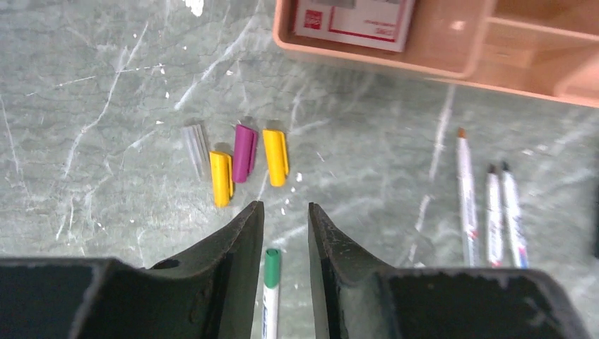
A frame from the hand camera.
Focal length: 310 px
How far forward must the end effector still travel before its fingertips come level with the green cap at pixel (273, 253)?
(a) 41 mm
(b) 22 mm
b
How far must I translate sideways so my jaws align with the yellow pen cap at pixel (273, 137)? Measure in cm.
1.2 cm left
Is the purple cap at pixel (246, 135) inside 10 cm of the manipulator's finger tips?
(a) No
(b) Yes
b
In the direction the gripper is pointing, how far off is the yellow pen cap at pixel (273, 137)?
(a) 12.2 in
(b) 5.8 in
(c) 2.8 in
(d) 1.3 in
c
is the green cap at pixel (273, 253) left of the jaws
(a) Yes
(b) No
a
